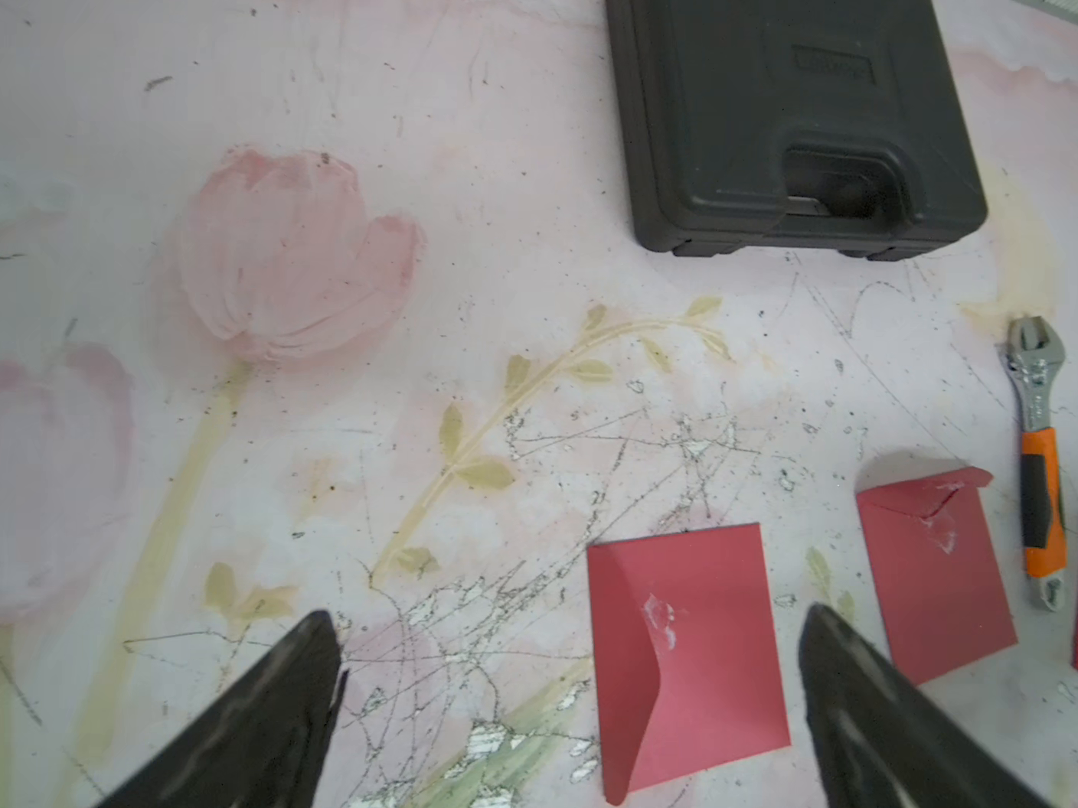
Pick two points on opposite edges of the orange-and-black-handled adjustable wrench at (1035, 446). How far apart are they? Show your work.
Real span ≈ 19.6 cm
Edges: (1035, 317), (1037, 594)
Span in pixels = √((1037 − 1035)² + (594 − 317)²) = 277 px
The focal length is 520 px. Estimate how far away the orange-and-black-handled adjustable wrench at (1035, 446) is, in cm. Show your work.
Distance = focal length × real span ÷ span in pixels = 520 × 19.6 ÷ 277 = 36.8 cm
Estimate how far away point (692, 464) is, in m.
0.301
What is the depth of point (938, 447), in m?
0.361
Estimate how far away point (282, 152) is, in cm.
26.6
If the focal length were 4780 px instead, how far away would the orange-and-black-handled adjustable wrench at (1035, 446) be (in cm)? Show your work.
Distance = focal length × real span ÷ span in pixels = 4780 × 19.6 ÷ 277 = 338.2 cm
